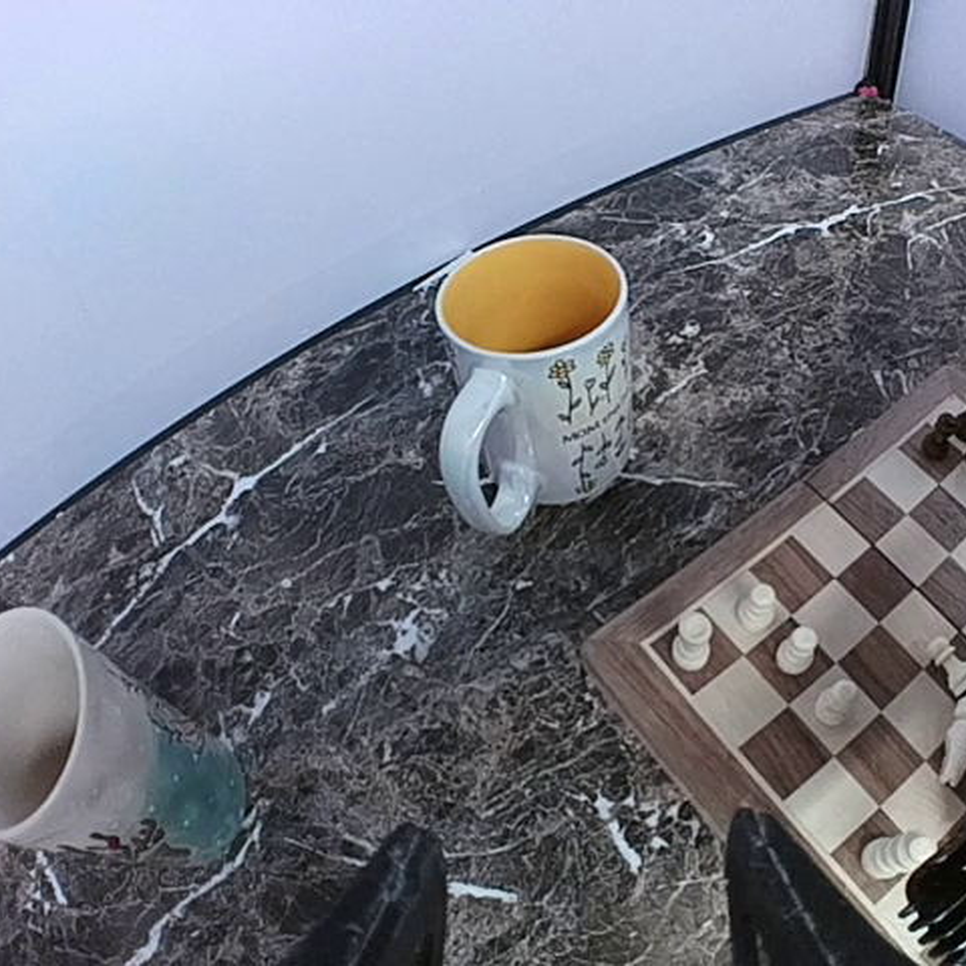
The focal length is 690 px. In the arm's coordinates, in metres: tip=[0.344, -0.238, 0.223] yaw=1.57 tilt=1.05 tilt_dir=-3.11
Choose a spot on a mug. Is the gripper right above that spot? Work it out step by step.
Mug: pixel (532, 312)
Going straight down, the gripper lands at: (618, 897)
Error right in the image ≈ -0.031 m
Error up in the image ≈ 0.267 m
Image right, in the arm's axes = (cos(yaw), sin(yaw)) = (cos(1.57), sin(1.57)) = (0.001, 1.000)
Image up, in the arm's axes = (-sin(yaw), cos(yaw)) = (-1.000, 0.001)
Move = error right * image right + error up * image up = -0.031 * (0.001, 1.000) + 0.267 * (-1.000, 0.001) = (-0.267, -0.031) m
Goal = tip + move = (0.344, -0.238) + (-0.267, -0.031) = (0.077, -0.269) m
Distance to move = sqrt((-0.267)^2 + (-0.031)^2) = 0.269 m
Lined up (within 0.02 m)? 0.269 >= 0.02, so no
